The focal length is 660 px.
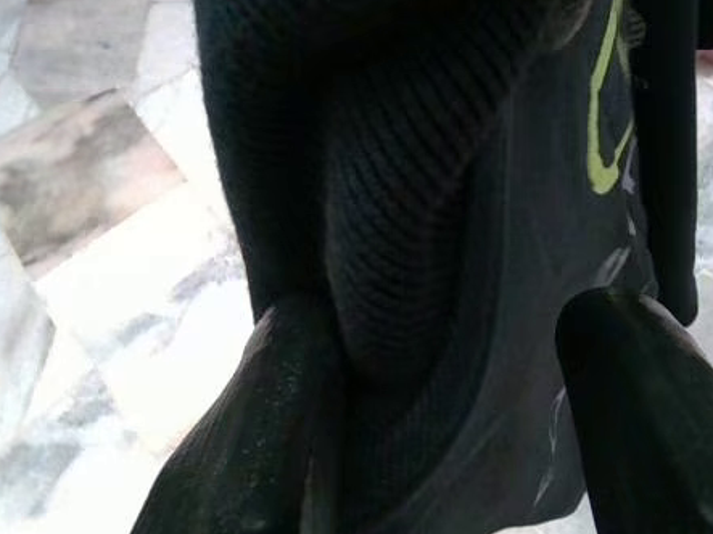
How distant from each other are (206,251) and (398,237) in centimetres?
94.2

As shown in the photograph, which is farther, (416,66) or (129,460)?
(129,460)

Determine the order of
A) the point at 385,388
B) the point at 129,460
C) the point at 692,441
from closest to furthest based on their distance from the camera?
the point at 692,441, the point at 385,388, the point at 129,460

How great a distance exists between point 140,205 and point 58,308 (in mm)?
201

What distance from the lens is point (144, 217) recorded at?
3.445 ft

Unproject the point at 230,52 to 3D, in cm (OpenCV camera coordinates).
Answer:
(-1.2, -2.1, 6.7)

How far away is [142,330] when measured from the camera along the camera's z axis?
3.176 feet

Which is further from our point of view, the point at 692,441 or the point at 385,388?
the point at 385,388

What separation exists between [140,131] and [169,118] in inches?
2.18

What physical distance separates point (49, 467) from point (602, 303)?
1006 millimetres

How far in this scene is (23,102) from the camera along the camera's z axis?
1.26 metres

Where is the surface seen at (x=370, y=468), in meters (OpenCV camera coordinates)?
(0.002, 0.027, 0.086)

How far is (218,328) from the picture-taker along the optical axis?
927 millimetres

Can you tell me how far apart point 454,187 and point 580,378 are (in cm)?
3.2

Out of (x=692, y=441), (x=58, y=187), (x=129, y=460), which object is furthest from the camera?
(x=58, y=187)

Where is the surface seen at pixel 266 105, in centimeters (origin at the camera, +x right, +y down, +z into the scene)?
(-0.9, -1.7, 7.0)

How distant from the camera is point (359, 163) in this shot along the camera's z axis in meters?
0.07

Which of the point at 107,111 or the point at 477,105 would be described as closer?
the point at 477,105

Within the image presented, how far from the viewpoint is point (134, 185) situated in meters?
1.08

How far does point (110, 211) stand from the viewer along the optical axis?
42.48 inches

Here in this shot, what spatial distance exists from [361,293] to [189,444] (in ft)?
0.08

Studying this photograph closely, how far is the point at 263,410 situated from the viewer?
67 millimetres

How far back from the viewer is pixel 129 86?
1.18 metres
